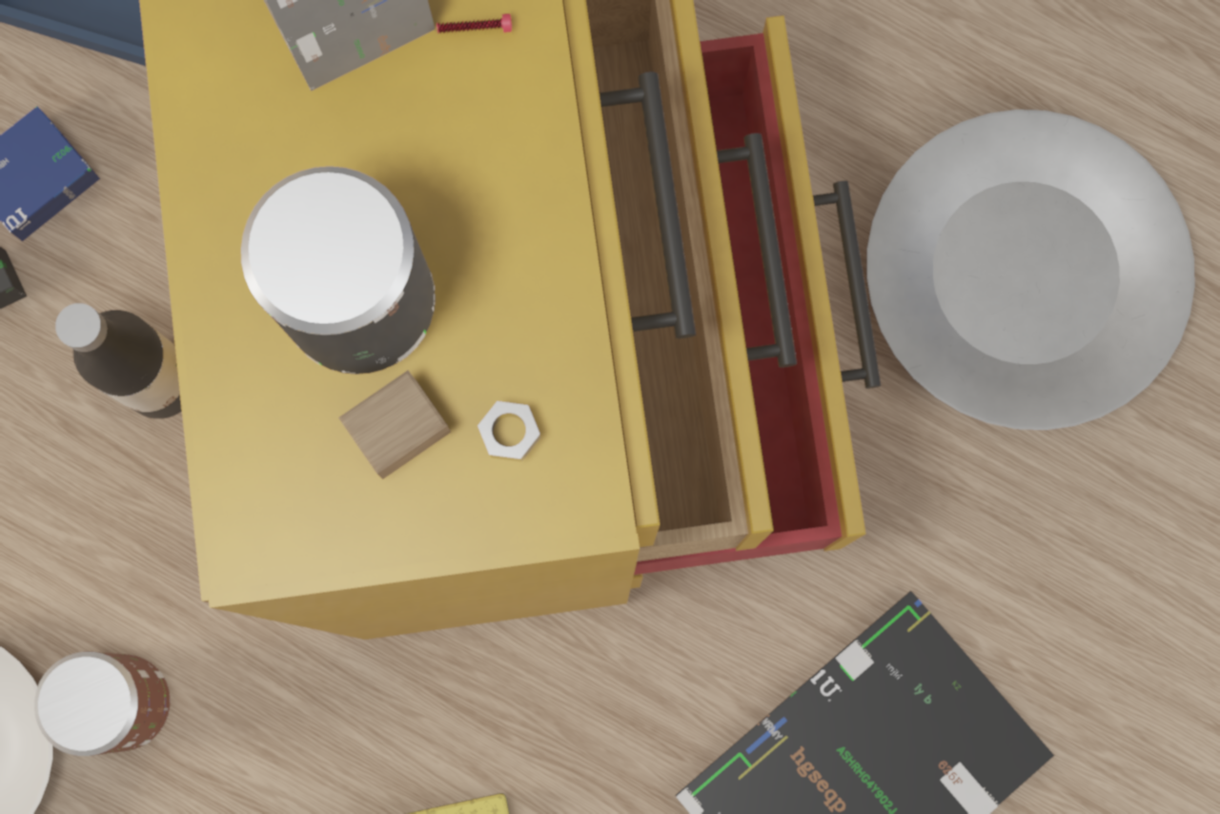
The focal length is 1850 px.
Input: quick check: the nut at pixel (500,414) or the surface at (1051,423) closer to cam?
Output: The nut at pixel (500,414), I think.
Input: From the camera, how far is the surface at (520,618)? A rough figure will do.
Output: That's 5 ft.
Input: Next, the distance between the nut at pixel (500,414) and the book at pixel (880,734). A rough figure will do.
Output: They're about 2 ft apart.
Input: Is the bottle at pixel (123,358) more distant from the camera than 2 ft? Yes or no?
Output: Yes
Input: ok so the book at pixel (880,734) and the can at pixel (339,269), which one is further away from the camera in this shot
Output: It would be the book.
